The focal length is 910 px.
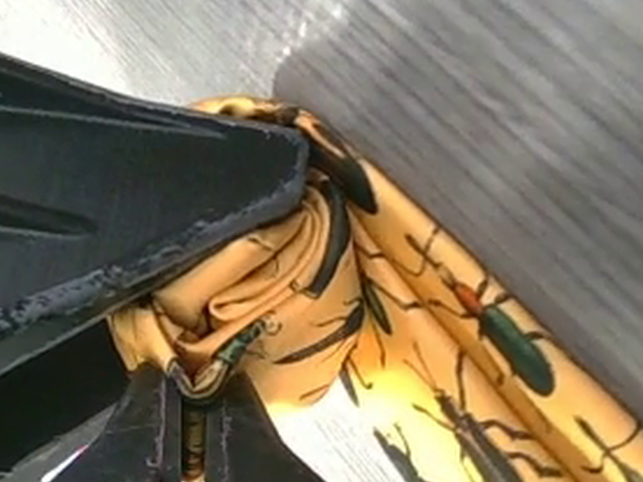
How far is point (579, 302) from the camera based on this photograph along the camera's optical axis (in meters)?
0.115

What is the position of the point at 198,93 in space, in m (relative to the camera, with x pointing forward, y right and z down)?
(0.175, -0.024, -0.028)

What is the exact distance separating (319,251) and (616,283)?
0.045 metres

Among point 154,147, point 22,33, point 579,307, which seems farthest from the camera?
point 22,33

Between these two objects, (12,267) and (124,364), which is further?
(124,364)

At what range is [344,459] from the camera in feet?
0.663

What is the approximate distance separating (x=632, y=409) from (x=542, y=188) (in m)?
0.030

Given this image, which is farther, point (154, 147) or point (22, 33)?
point (22, 33)

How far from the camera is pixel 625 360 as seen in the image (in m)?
0.114

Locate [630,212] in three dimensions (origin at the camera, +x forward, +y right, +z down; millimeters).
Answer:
(102, 33, -3)

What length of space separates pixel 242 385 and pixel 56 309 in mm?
28

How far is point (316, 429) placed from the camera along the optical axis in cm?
20.6

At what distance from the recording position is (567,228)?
111 mm

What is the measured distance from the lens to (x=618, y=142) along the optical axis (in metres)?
0.098

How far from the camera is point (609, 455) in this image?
118mm

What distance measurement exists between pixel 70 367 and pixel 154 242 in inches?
1.41

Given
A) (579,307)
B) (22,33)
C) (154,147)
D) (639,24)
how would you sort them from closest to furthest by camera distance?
(639,24) < (579,307) < (154,147) < (22,33)

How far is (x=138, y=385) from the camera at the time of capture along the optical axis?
0.127 metres

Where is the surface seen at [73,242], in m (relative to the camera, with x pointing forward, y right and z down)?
(0.128, -0.036, 0.000)

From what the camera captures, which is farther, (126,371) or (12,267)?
(126,371)

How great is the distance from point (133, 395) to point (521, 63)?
0.211 feet

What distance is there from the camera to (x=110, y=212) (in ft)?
0.429

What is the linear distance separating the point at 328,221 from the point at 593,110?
50 millimetres
